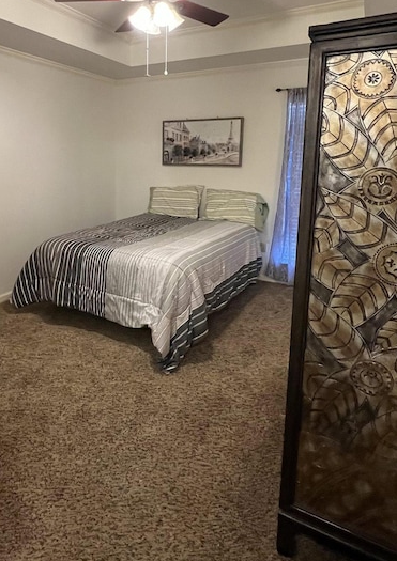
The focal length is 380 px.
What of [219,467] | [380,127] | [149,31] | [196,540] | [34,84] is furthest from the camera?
[34,84]

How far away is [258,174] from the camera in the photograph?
13.6 feet

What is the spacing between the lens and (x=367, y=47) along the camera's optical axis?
104 centimetres

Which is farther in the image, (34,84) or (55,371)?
(34,84)

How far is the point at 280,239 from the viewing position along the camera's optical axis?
4161 mm

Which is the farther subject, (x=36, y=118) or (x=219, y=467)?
(x=36, y=118)

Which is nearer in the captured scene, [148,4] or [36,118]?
[148,4]

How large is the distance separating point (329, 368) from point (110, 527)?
104 cm

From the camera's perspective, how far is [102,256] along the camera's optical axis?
2856mm

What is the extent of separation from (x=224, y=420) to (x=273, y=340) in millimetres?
1033

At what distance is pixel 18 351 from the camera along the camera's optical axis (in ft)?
8.92

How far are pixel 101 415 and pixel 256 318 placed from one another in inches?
66.9

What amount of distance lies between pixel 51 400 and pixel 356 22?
7.46 ft

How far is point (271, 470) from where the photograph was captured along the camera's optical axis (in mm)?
1939

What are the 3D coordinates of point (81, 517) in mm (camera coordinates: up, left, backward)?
(-904, 473, -1631)

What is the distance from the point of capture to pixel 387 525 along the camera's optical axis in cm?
142

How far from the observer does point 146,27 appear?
2320 mm

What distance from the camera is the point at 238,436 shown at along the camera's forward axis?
83.7 inches

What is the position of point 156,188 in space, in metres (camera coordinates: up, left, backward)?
(1.14, 0.52, -4.45)

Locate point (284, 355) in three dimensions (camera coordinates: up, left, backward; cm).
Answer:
(-48, -58, -291)

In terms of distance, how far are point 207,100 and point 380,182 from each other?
346 cm

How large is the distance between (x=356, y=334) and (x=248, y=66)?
3.51 metres

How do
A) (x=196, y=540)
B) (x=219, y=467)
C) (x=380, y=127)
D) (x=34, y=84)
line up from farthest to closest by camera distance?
1. (x=34, y=84)
2. (x=219, y=467)
3. (x=196, y=540)
4. (x=380, y=127)
